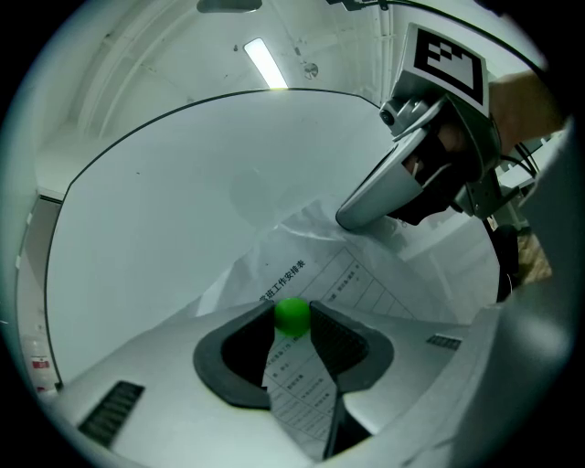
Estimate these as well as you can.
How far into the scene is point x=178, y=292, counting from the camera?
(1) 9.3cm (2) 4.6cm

(1) 9.3cm

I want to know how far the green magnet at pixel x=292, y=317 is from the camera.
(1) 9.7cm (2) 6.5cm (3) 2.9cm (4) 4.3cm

(1) 9.7cm

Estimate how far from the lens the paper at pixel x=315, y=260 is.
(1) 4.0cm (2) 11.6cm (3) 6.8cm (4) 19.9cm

(2) 11.6cm

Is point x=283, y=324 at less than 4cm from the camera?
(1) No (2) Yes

(1) No

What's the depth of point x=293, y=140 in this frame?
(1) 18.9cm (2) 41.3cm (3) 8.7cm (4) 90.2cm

(1) 18.9cm

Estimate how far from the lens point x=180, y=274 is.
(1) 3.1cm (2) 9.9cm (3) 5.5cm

(2) 9.9cm

